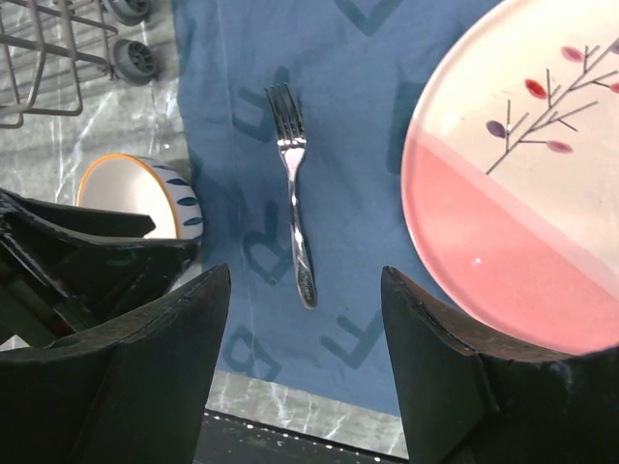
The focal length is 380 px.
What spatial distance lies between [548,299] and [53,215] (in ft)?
0.991

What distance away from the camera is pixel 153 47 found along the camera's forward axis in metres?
0.316

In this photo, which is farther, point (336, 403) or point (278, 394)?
point (278, 394)

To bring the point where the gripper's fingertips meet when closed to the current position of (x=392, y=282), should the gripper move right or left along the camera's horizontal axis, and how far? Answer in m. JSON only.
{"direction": "right", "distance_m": 0.031}

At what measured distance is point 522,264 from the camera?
8.78 inches

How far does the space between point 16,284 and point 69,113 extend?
0.255 metres

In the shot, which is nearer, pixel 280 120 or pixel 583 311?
pixel 583 311

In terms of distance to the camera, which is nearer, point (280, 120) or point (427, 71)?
point (427, 71)

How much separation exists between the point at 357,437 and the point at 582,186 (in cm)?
24.3

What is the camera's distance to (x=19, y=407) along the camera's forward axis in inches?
2.03

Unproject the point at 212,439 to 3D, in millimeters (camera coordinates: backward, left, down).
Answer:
(-376, 104, 209)

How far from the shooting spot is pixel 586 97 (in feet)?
0.641

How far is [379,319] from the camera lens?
0.273m

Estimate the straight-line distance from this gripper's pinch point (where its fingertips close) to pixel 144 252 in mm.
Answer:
115

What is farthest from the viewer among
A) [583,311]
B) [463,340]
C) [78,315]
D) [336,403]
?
[336,403]

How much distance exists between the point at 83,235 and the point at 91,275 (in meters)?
0.021

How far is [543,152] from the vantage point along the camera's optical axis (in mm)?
208

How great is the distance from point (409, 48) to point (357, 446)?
0.975 feet

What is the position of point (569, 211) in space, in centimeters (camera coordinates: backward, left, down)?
(-20.8, -14.0, -1.0)

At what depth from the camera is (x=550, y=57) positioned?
0.198 metres

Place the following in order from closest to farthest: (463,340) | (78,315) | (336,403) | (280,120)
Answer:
(463,340), (78,315), (280,120), (336,403)

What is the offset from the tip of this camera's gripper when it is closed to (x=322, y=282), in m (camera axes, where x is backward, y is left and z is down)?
(-0.138, -0.010, 0.021)

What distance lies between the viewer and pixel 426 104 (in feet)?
0.739

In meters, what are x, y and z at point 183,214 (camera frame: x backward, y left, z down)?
(-0.282, 0.099, -0.012)

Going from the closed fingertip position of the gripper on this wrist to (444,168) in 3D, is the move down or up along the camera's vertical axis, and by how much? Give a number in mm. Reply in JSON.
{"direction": "up", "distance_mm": 56}

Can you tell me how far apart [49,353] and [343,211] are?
21.5 centimetres

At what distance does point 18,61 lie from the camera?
39.3 centimetres
